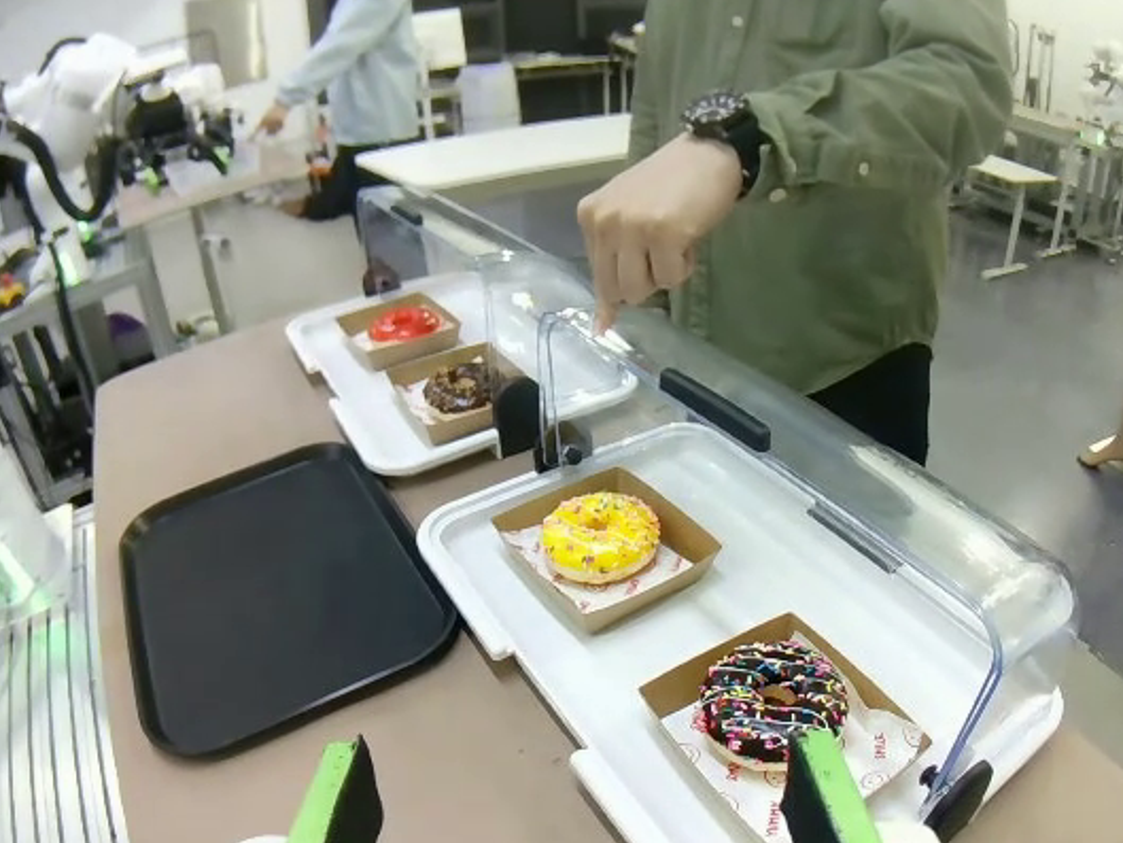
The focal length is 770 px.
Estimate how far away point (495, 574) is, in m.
0.63
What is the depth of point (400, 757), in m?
0.50
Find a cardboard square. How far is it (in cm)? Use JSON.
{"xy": [682, 536], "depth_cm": 61.1}
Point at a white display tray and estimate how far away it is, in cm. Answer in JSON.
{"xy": [697, 829], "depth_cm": 42.0}
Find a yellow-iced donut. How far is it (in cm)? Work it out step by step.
Location: (601, 536)
Edge pixels: (542, 539), (659, 539)
Size in the image = 659 − 542 = 117 px
Physical size ≈ 9.3 cm
Depth = focal length × physical size / size in the image = 770 × 9.3 / 117 = 61.2 cm
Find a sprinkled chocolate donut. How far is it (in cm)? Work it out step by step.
Location: (748, 727)
Edge pixels: (710, 738), (831, 664)
Size in the image = √((831 − 710)² + (738 − 664)²) = 142 px
Physical size ≈ 8.6 cm
Depth = focal length × physical size / size in the image = 770 × 8.6 / 142 = 46.6 cm
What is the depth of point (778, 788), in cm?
42.7
